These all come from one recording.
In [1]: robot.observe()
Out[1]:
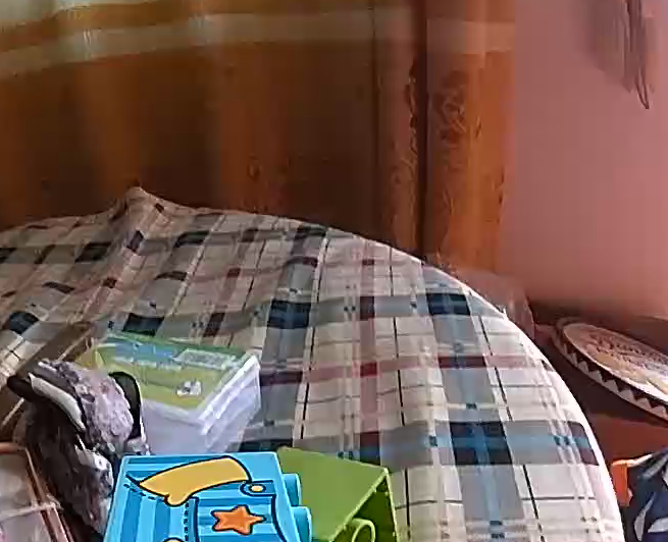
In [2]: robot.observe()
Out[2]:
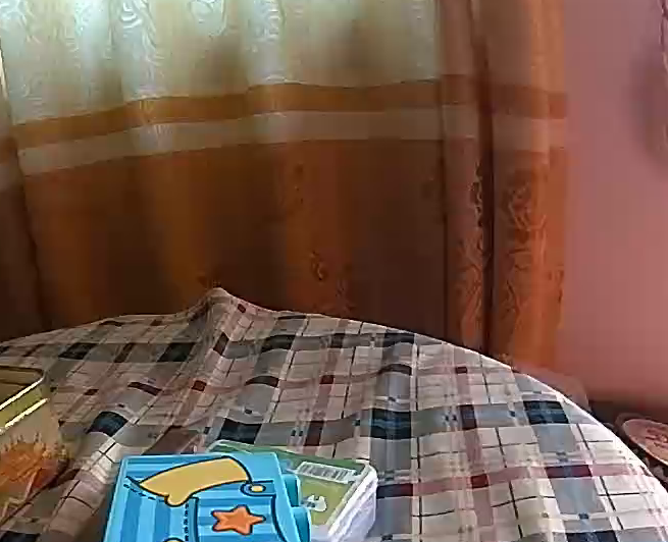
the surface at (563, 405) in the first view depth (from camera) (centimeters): 23.7
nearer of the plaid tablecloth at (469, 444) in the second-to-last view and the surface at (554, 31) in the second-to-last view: plaid tablecloth at (469, 444) in the second-to-last view
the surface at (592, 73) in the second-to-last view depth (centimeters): 75.2
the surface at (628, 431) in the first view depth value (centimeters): 59.1
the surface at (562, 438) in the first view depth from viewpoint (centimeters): 21.8
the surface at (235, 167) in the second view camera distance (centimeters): 70.0
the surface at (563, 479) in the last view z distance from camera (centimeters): 24.7
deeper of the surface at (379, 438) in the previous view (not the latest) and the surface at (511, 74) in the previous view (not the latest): surface at (511, 74) in the previous view (not the latest)
